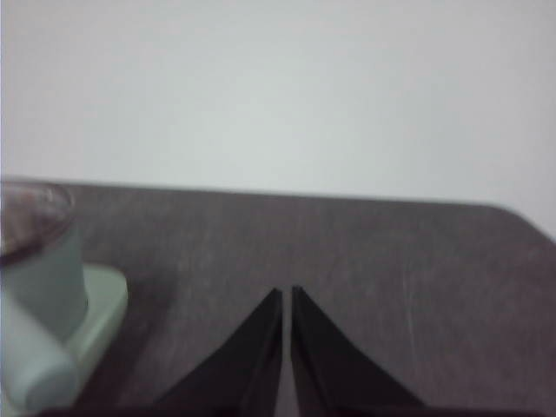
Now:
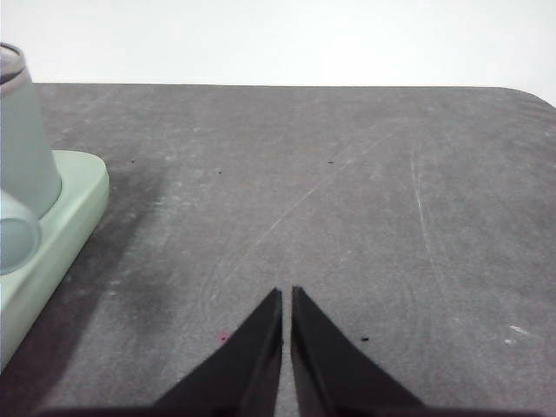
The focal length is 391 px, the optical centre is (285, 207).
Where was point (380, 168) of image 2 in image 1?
[374, 285]
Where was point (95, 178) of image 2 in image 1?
[117, 296]
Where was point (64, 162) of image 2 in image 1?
[91, 278]
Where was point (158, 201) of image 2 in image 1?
[168, 311]
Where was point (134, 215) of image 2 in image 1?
[146, 325]
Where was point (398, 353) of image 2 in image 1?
out of view
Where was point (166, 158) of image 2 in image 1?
[178, 266]
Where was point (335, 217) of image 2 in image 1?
hidden
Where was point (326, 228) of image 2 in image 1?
hidden
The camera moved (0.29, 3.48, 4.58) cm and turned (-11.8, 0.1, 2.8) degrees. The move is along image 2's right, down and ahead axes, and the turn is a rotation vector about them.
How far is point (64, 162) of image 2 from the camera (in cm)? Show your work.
Same point in image 1: (91, 278)
Lens distortion: small
Without the rotation = (91, 278) rotated by (11.8, -0.1, -2.8) degrees = (95, 206)
Shift in y = 206 - 162 = 44 px
Pixels from centre = 206 - 207 = -1 px
Depth = (focal length × move down - pixels from centre × move ahead) / shift = (391 × 3.48 - (-1) × 4.58) / 44 = (1360.68 - (-4.58)) / 44 = 1365.26 / 44 = 31.0 cm
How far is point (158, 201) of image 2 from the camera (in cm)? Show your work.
Same point in image 1: (168, 311)
Lens distortion: small
Without the rotation = (168, 311) rotated by (11.8, -0.1, -2.8) degrees = (174, 234)
Shift in y = 234 - 201 = 33 px
Pixels from centre = 234 - 207 = 27 px
Depth = (focal length × move down - pixels from centre × move ahead) / shift = (391 × 3.48 - 27 × 4.58) / 33 = (1360.68 - 123.66) / 33 = 1237.02 / 33 = 37.5 cm
